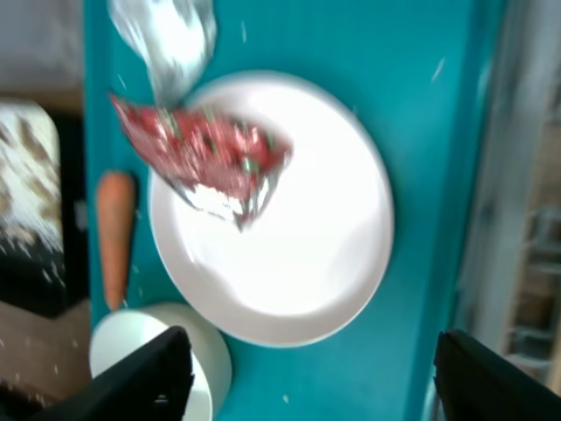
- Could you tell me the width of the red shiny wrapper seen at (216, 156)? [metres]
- 0.060 m
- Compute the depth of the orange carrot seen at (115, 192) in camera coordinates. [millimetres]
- 306 mm
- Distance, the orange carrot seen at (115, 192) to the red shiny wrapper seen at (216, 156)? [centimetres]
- 11.3 cm
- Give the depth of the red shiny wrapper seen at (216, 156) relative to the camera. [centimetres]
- 25.3 cm
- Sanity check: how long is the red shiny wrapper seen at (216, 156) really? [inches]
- 4.5 in
